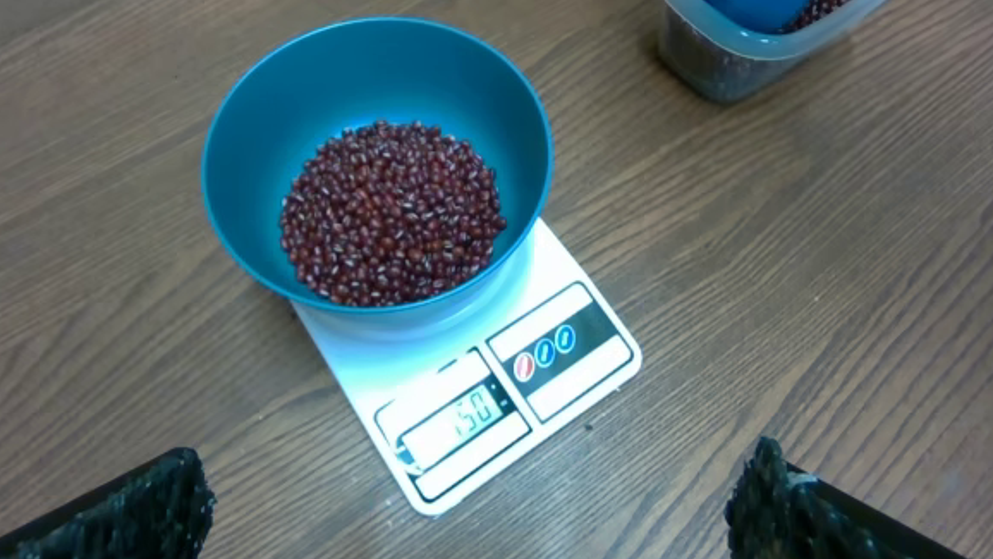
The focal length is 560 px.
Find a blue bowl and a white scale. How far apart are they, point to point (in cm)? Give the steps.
Blue bowl: at (401, 69), depth ≈ 31.9 cm
White scale: at (466, 386), depth ≈ 30.6 cm
Difference across the image ≈ 18.2 cm
Depth difference = 31.9 − 30.6 = 1.3 cm
Straight-line distance = √(difference across the image² + depth difference²) = √(18.2² + 1.3²) = 18.2 cm
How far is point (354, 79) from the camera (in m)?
0.32
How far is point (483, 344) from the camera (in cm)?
31.4
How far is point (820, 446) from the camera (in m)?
0.32
